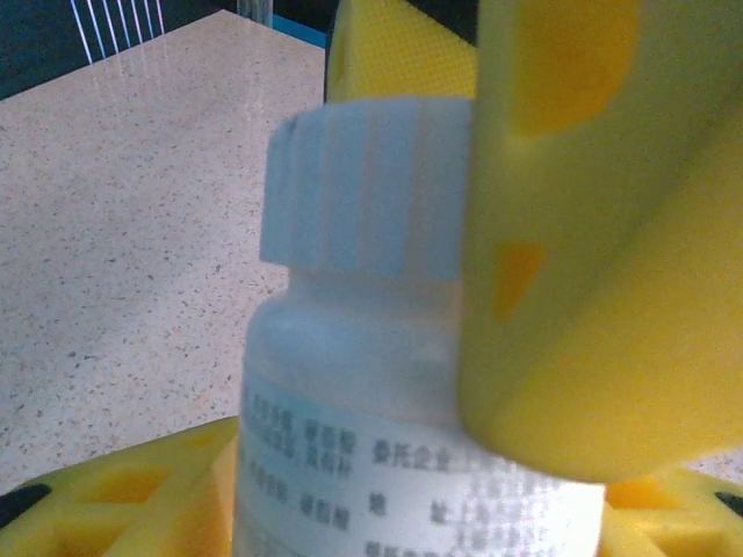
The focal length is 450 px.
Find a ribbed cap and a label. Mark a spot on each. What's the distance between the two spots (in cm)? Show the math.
Ribbed cap: at (367, 174), depth ≈ 3.9 cm
Label: at (337, 482), depth ≈ 3.9 cm
Difference in the image plane ≈ 2.7 cm
Depth difference = 3.9 - 3.9 = 0.0 cm
Distance = sqrt(difference in the image plane^2 + depth difference^2) = sqrt(2.7^2 + 0.0^2) = 2.7 cm
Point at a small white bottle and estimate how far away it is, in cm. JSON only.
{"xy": [360, 464], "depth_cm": 3.8}
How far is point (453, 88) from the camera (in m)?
0.080
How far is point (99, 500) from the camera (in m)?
0.059
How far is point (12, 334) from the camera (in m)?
0.277
